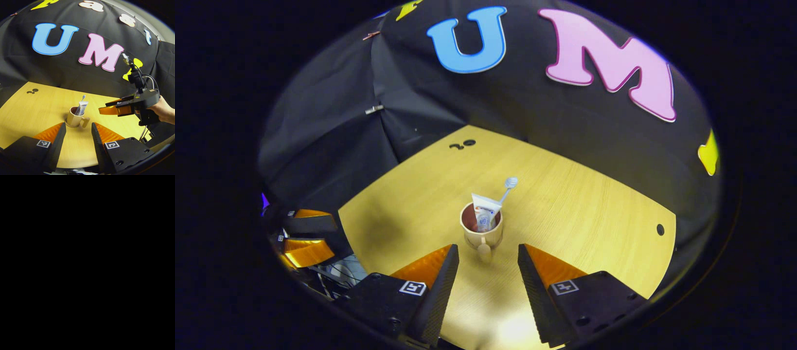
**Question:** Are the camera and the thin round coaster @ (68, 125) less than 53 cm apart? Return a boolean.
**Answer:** true

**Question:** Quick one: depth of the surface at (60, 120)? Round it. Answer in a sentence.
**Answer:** The surface at (60, 120) sits about 37 cm away.

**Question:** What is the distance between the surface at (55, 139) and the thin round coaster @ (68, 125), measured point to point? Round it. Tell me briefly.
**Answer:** Just about 32 cm.

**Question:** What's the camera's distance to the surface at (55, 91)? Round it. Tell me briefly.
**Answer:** Maybe 63 cm.

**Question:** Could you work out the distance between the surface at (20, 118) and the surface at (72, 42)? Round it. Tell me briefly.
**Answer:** Straight line: 65 cm.

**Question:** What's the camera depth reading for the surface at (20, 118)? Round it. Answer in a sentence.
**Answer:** I'd estimate 25 cm.

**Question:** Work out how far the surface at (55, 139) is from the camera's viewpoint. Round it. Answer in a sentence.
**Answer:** The camera is 8 cm from the surface at (55, 139).

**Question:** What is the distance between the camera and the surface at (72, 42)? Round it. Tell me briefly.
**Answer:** Estimated at 49 cm.

